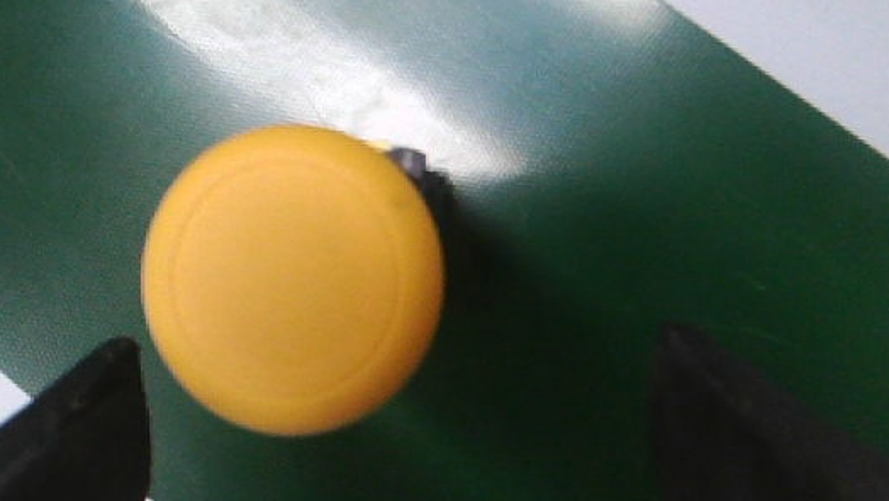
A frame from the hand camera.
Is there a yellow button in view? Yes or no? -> yes
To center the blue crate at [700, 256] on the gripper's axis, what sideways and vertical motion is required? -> I don't see the blue crate anywhere in the frame.
